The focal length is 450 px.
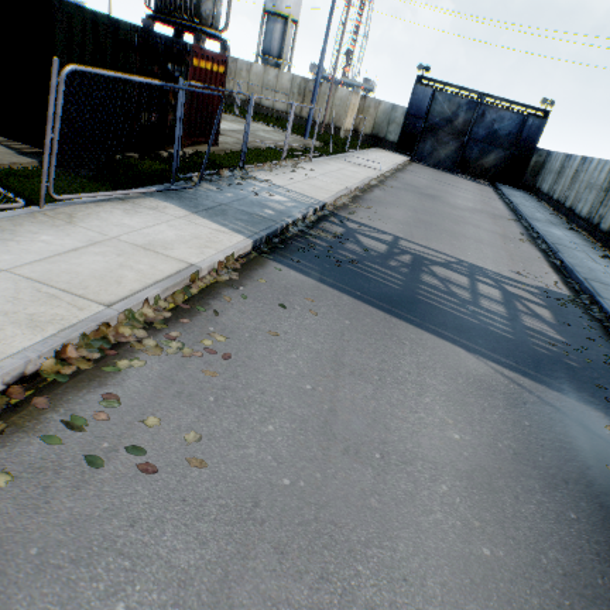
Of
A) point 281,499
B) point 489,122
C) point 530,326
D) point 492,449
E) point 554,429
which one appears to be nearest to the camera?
point 281,499

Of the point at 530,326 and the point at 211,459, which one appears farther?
the point at 530,326

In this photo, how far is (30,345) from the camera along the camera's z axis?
4299mm

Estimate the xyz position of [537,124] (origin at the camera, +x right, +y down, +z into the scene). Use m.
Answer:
(18.83, -14.45, 36.55)

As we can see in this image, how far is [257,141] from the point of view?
22.4 metres

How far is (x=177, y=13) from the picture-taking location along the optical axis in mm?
18100

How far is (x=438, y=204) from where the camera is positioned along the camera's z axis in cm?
2015

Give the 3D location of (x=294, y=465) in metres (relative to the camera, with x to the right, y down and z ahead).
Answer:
(-0.09, 1.40, 3.86)

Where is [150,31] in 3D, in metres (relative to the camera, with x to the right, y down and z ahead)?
(-3.98, -7.08, 12.67)

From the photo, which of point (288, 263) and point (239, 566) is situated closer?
point (239, 566)

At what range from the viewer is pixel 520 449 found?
475 centimetres

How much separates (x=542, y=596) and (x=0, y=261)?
6504 millimetres

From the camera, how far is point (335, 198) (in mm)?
14610

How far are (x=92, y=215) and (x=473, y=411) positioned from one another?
6.69 metres

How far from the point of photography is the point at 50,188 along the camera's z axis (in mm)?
7489

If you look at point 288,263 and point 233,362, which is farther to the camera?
point 288,263

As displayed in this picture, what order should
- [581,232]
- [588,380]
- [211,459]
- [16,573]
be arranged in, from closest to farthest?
[16,573]
[211,459]
[588,380]
[581,232]

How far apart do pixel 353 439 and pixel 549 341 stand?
5.48m

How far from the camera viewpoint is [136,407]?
4.12 metres

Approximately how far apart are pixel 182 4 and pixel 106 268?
15.9 meters

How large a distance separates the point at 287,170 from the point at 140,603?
626 inches

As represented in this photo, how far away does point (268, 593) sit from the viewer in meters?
2.78

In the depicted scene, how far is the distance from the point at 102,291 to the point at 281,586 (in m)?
4.02
